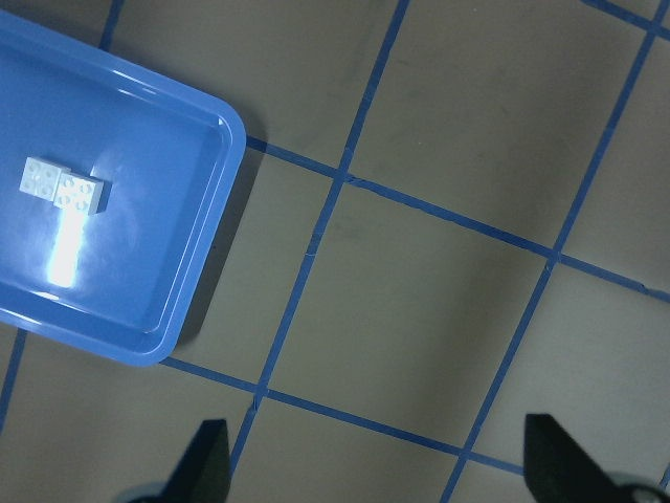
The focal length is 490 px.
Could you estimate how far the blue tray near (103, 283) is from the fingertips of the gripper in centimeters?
40.5 centimetres
